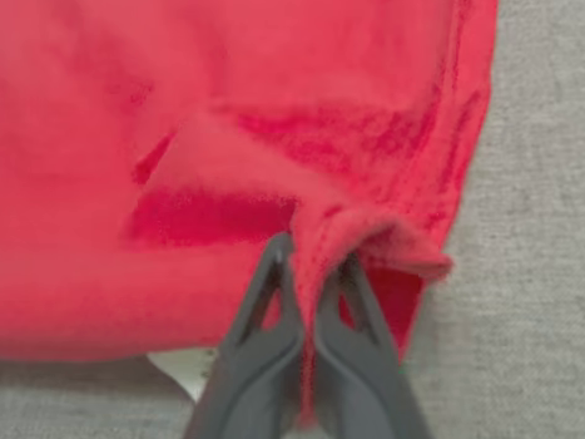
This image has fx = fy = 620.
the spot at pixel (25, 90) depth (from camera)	0.233 m
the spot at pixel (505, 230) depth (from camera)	0.153 m
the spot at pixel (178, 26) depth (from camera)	0.236 m
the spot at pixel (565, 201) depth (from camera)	0.155 m
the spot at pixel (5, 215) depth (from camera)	0.195 m
